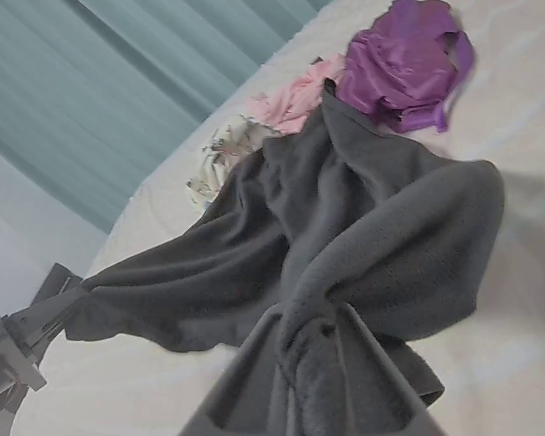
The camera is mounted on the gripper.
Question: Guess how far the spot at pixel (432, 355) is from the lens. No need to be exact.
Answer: 20 centimeters.

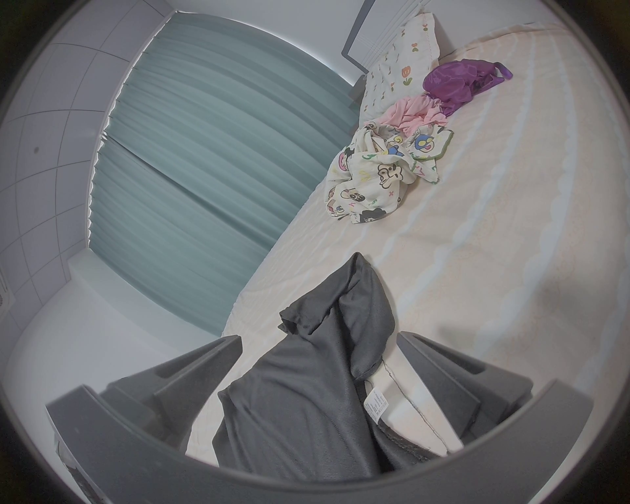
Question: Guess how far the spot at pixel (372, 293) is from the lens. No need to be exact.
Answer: 18 centimeters.

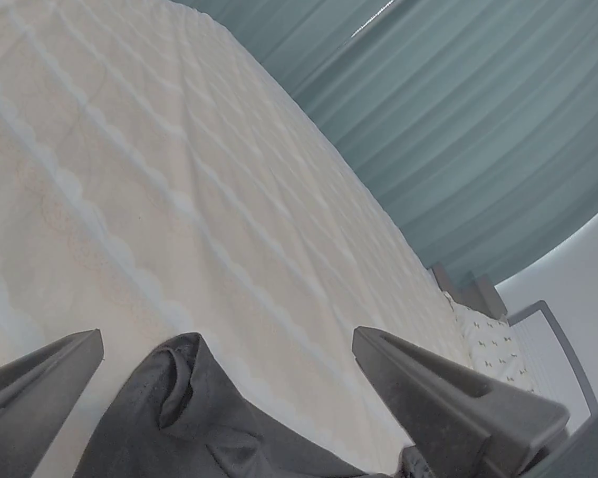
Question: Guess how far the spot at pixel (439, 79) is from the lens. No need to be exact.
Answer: 116 centimeters.

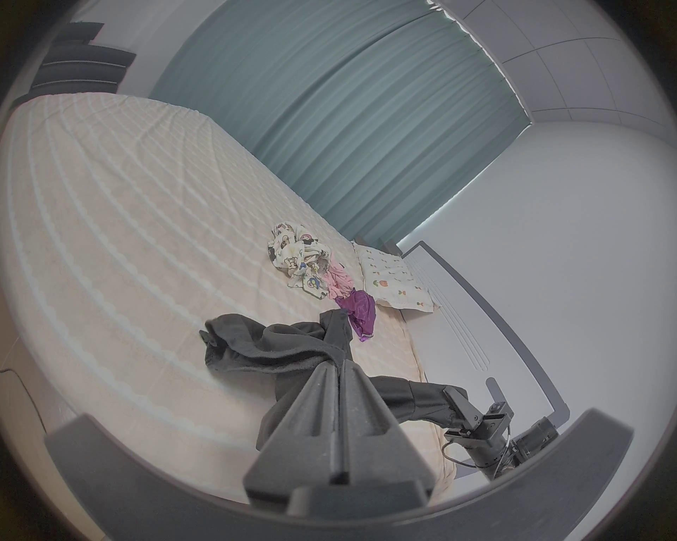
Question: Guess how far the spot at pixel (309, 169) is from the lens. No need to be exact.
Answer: 151 centimeters.

